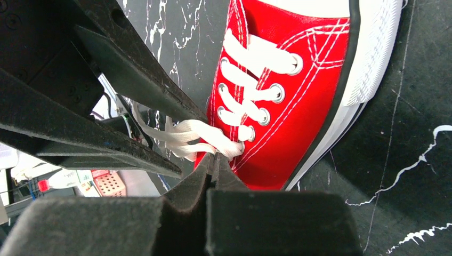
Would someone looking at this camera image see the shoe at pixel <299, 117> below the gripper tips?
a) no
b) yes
a)
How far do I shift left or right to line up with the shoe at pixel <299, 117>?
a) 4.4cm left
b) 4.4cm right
b)
